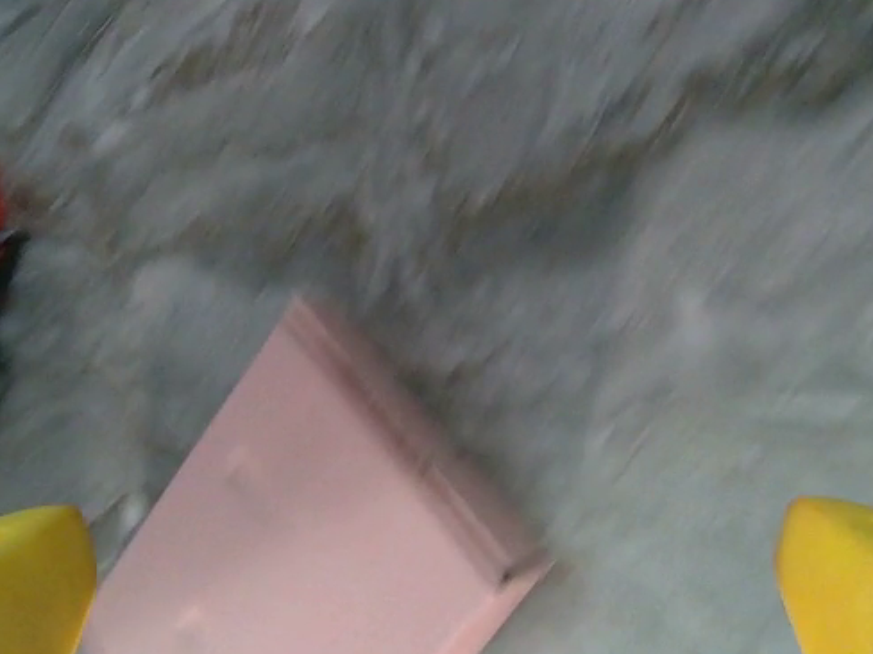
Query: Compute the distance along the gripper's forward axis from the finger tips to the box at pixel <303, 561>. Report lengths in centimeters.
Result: 12 centimeters
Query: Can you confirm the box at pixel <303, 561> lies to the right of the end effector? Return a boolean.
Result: false
